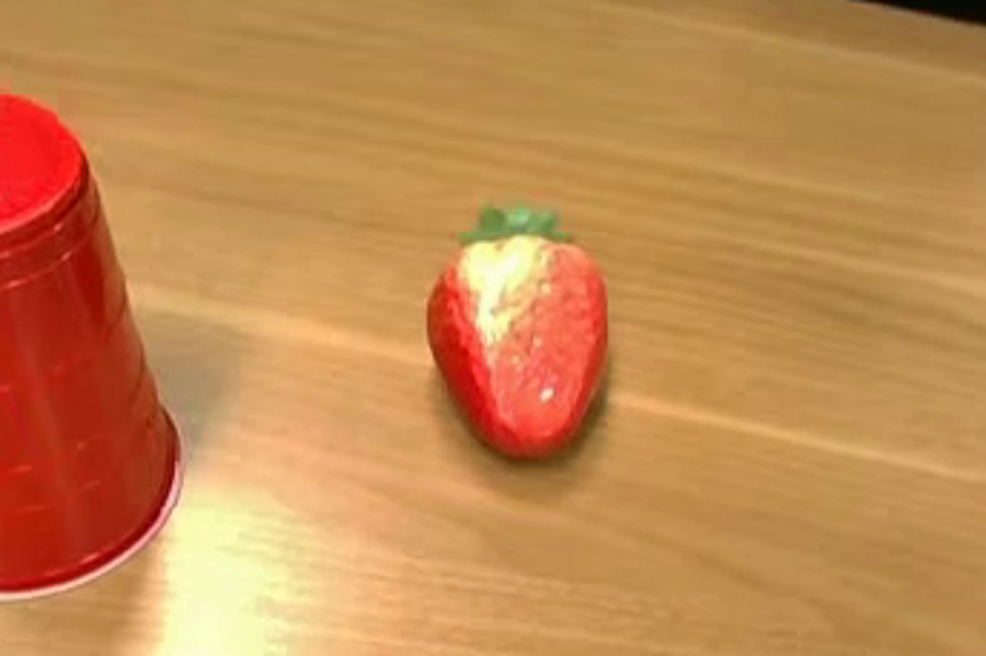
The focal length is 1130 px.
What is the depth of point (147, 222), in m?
0.426
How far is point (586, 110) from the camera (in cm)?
51.2
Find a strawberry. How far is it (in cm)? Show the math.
Location: (523, 336)
Opposite edges: (428, 333), (606, 333)
Apparent size = 606 − 428 = 178 px
Real size ≈ 5.7 cm
Depth = focal length × real size / apparent size = 1130 × 5.7 / 178 = 36.2 cm
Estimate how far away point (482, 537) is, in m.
0.348
